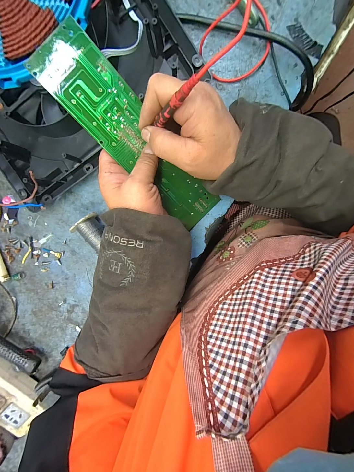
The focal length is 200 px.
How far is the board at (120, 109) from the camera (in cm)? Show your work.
Opposite edges: (45, 40), (209, 212)
True size ≈ 29.2 cm
Size in the image = √((209 - 45)² + (212 - 40)²) = 238 px
Depth = focal length × true size / size in the image = 200 × 29.2 / 238 = 24.5 cm
